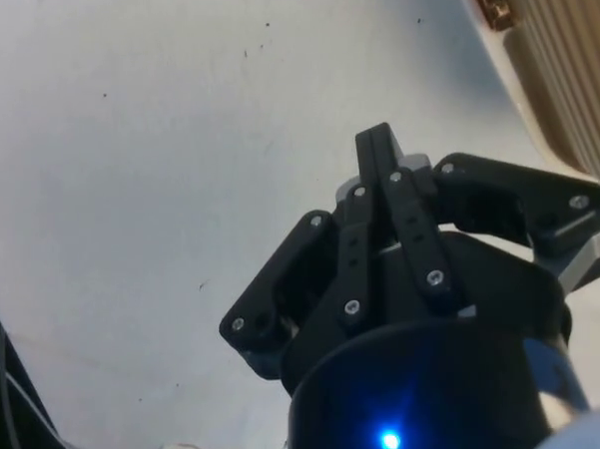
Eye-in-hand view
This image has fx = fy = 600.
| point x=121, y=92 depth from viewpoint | 48 centimeters. |
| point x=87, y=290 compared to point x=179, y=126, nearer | Point x=179, y=126. |
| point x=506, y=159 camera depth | 51 centimeters. |
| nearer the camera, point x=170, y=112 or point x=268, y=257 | Point x=170, y=112. |
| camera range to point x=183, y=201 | 55 centimeters. |
